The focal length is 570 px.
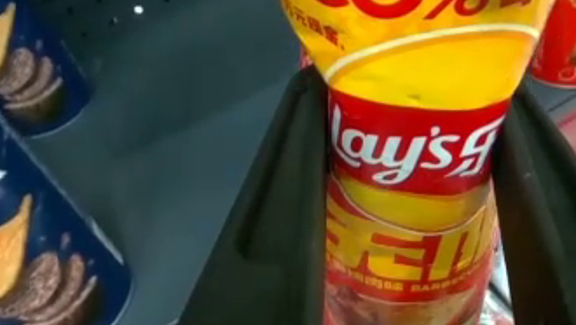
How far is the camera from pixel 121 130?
0.42m

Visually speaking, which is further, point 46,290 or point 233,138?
point 233,138

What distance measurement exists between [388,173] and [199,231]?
25.5cm

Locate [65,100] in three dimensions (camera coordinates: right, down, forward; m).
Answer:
(-0.160, -0.046, 0.436)

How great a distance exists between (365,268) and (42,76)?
354 mm

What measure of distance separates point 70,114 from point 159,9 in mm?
131

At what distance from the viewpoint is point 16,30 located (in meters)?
0.39

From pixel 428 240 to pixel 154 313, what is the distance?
0.23 metres

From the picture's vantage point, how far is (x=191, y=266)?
1.092 feet

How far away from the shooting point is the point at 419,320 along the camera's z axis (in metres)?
0.14

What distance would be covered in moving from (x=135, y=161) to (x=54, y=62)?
0.10 meters

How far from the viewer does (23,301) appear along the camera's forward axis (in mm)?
276

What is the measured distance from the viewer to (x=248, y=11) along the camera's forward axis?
1.605 feet

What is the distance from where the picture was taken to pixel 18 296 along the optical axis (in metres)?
0.27

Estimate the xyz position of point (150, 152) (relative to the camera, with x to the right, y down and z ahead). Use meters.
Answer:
(-0.091, -0.007, 0.402)

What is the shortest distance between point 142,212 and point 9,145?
0.12m

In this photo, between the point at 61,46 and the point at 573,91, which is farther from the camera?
the point at 61,46

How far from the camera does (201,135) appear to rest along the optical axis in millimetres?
400

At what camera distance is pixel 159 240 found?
1.150 ft

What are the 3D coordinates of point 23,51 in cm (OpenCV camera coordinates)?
(-17.5, -7.6, 40.1)
